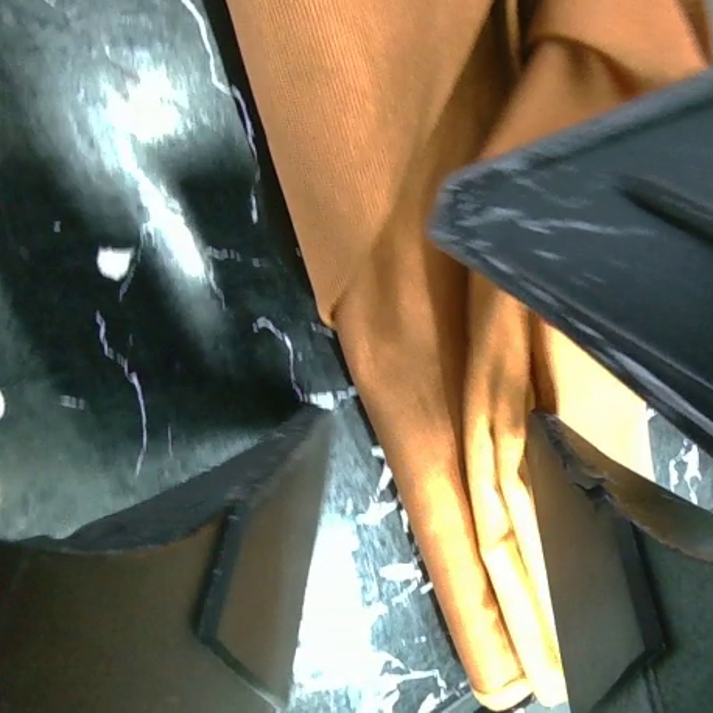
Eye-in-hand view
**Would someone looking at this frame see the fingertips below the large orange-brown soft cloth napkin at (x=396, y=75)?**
yes

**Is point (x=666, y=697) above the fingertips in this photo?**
no

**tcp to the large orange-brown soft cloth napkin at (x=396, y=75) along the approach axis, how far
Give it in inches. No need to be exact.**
1

